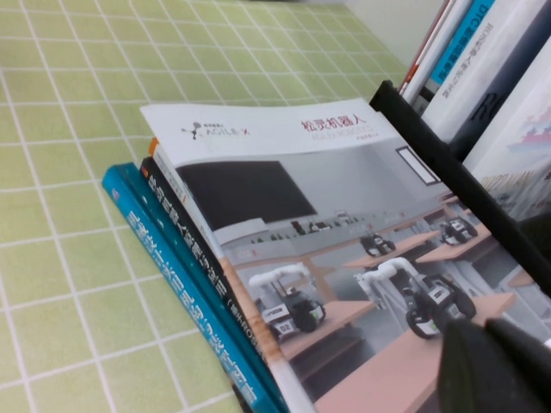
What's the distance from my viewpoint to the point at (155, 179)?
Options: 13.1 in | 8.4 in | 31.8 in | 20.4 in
13.1 in
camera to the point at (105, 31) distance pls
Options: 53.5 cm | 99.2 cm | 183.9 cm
53.5 cm
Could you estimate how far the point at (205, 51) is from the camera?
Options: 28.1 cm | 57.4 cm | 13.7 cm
57.4 cm
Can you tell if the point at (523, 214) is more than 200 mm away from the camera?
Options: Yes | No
Yes
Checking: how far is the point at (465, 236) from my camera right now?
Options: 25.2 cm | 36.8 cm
36.8 cm
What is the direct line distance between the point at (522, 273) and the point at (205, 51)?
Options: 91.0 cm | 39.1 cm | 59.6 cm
39.1 cm
